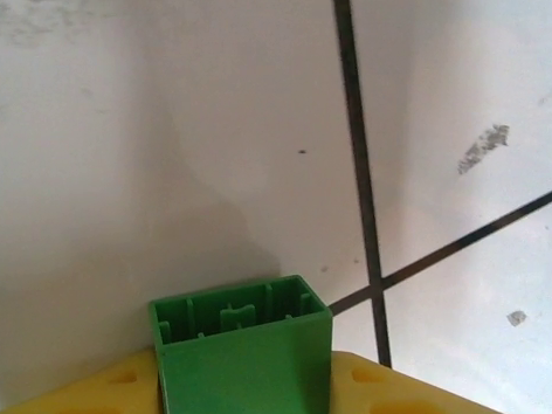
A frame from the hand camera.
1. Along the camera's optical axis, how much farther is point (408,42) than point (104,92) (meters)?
about 0.025 m
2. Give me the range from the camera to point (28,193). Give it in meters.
about 0.070 m
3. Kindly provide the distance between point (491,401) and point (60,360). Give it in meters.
about 0.140 m
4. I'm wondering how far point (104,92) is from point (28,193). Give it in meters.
about 0.020 m
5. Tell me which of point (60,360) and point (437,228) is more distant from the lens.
point (437,228)
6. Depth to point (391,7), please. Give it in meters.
about 0.091 m
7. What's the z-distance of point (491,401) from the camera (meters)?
about 0.159 m
